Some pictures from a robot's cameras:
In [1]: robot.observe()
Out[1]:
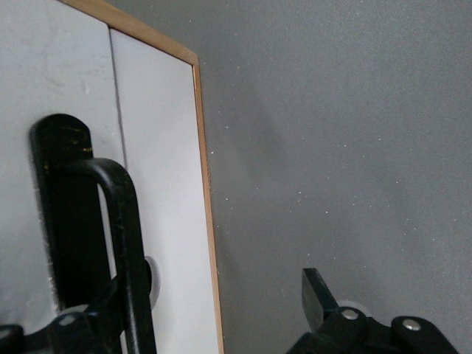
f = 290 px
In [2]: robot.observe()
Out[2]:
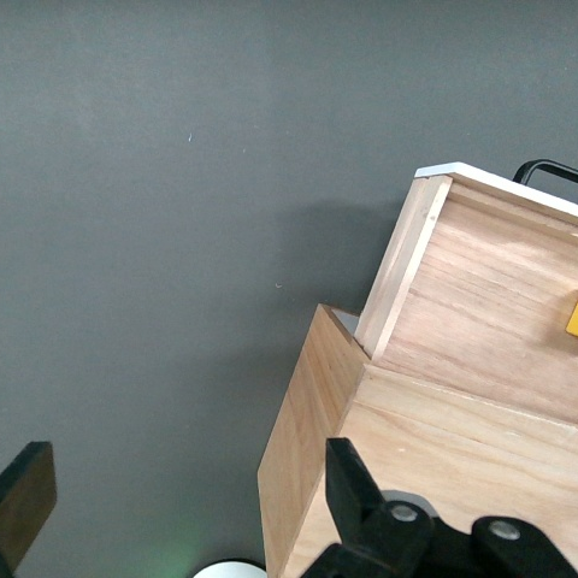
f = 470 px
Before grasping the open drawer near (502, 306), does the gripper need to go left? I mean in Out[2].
no
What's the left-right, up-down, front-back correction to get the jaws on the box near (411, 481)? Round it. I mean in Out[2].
Shift 7 in right, 5 in down and 9 in forward.
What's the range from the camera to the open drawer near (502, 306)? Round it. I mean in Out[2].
19 in from the camera.
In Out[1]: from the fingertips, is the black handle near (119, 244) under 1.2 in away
no
